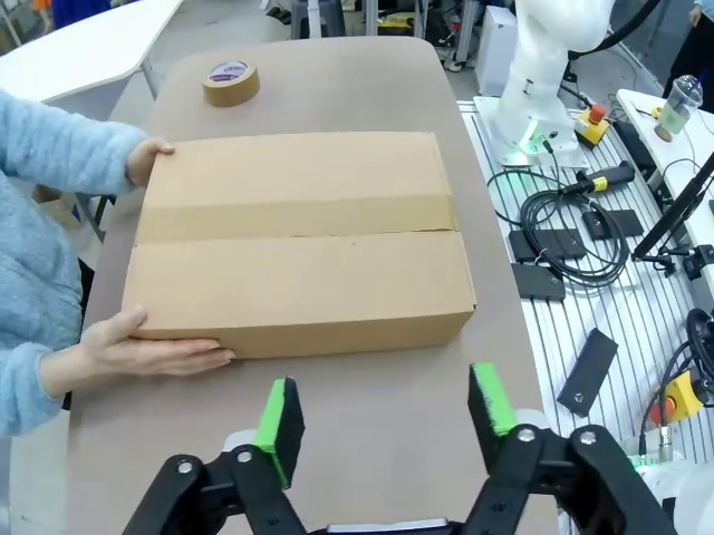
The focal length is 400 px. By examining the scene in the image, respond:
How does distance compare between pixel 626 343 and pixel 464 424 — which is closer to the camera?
pixel 464 424

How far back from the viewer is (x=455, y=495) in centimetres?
38.2

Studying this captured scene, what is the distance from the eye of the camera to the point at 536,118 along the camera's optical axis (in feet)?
2.444

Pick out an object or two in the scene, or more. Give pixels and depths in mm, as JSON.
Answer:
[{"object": "box", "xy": [301, 240], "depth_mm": 416}]

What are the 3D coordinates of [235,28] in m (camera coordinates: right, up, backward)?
(-0.953, 1.963, -2.738)

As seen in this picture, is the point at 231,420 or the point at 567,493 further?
the point at 231,420

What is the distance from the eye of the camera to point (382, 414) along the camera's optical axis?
0.428 meters

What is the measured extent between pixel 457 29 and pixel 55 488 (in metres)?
3.251

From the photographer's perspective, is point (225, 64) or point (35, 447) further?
point (35, 447)

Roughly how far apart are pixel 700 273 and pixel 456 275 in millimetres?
688

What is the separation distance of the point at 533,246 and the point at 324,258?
45.6cm

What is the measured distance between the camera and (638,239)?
2.344ft

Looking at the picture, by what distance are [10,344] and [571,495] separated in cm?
63.6

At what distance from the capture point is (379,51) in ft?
2.552

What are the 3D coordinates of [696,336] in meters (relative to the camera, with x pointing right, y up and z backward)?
(0.626, -0.116, -0.541)

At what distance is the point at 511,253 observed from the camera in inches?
27.50

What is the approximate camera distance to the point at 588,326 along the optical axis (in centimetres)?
63.0

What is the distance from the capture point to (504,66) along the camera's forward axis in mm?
1929
